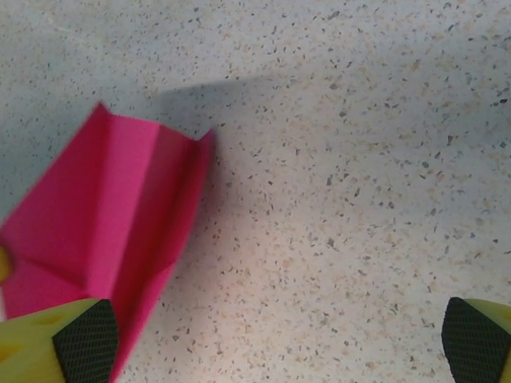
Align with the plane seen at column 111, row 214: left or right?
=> Left
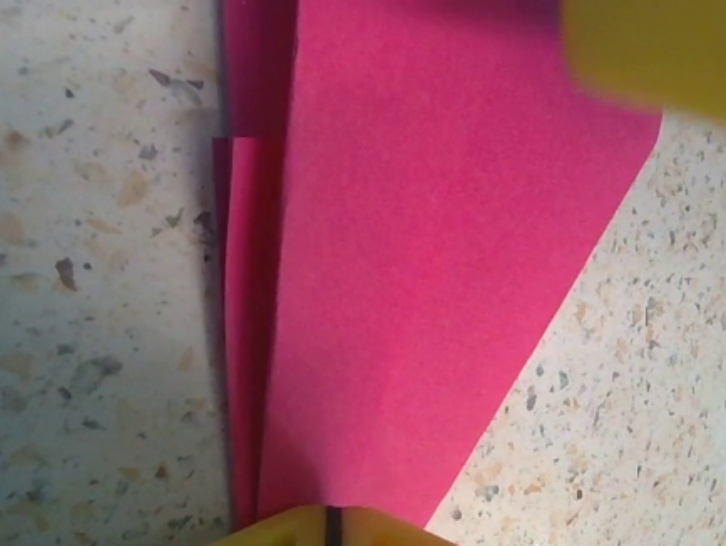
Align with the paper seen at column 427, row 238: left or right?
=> Right
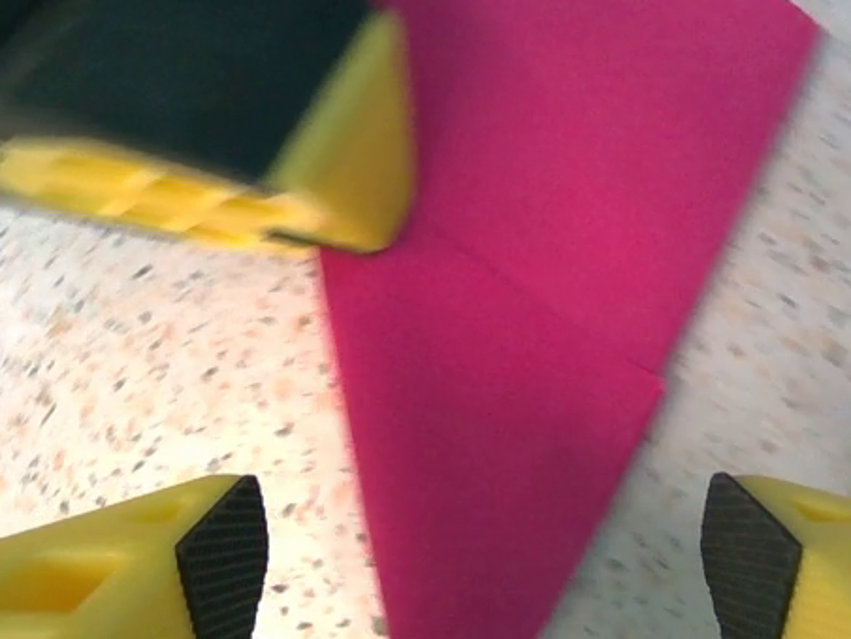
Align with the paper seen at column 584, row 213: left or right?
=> Right
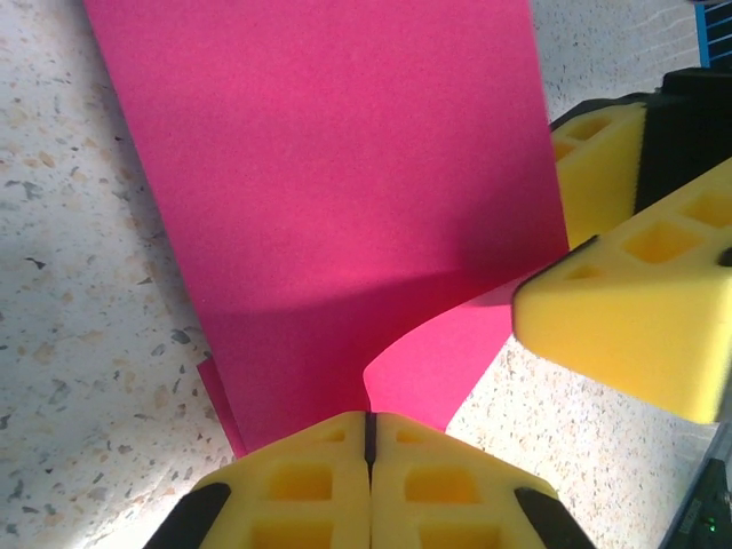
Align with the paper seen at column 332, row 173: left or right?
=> Left
